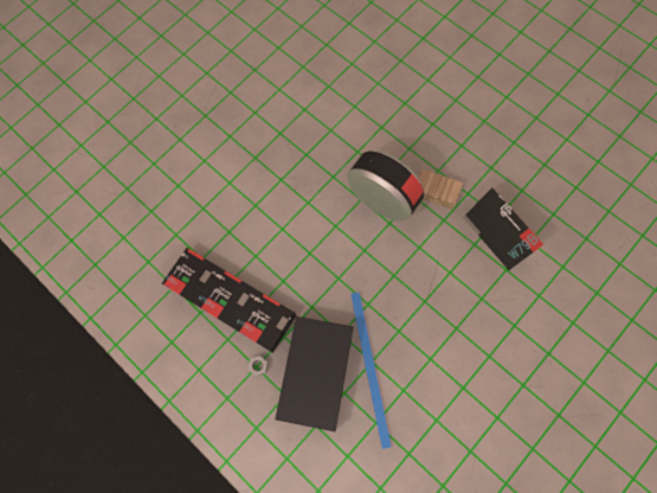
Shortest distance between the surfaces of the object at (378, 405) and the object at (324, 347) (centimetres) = 0.5
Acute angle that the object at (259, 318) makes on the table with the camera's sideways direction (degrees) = 31
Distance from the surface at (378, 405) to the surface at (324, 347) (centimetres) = 8.6
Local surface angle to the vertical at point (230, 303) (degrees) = 90
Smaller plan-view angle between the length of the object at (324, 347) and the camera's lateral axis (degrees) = 79
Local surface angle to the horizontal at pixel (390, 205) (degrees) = 90
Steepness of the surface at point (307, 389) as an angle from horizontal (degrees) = 0
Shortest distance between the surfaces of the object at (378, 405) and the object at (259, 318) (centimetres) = 6.5
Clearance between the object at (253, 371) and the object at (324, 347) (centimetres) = 2.3
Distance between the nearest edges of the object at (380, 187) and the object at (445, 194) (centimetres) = 0.9
